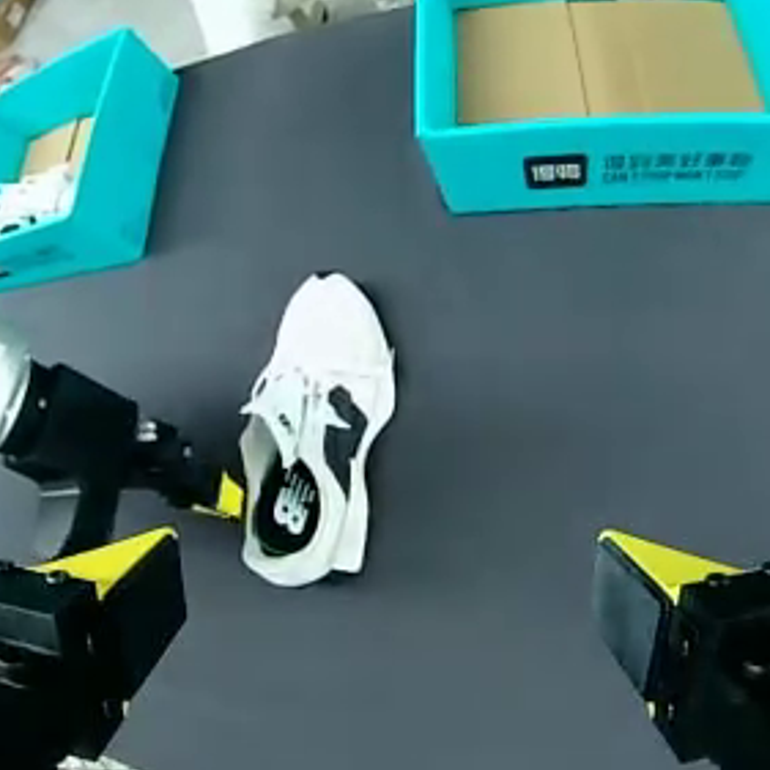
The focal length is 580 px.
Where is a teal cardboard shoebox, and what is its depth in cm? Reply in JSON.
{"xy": [606, 56], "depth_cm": 57.0}
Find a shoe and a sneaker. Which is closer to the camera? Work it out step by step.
Shoe: pixel (321, 404), depth ≈ 48.6 cm
Sneaker: pixel (39, 198), depth ≈ 66.4 cm
Compare the depths: 48.6 < 66.4
Answer: shoe
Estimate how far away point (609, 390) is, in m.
0.487
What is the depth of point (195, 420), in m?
0.603
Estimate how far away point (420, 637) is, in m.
0.476
